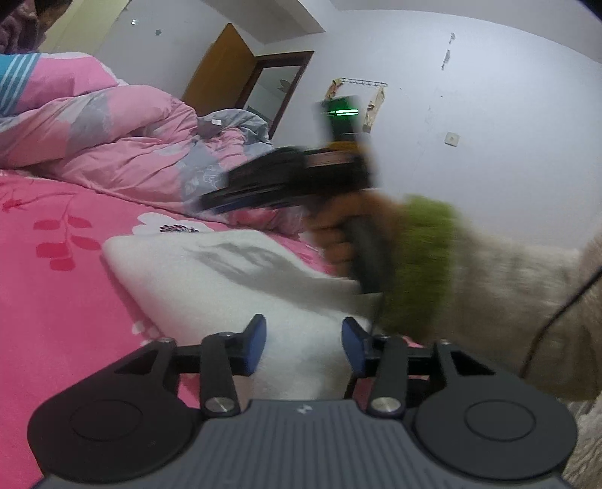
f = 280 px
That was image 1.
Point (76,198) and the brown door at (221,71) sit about 2.51 m from each other.
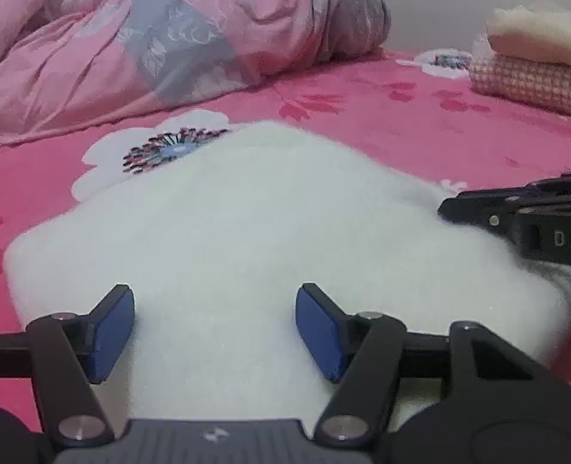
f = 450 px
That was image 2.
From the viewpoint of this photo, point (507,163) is 0.37 m away.
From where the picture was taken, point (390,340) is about 0.10 m away.
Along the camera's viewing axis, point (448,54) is 0.84 m out.
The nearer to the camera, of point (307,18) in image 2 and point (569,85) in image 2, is point (569,85) in image 2.
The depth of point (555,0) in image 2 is 1.12 m.
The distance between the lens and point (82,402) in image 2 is 0.06 m.
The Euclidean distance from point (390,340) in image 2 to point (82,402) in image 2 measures 0.06 m.
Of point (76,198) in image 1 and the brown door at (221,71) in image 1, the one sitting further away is the brown door at (221,71) in image 1.
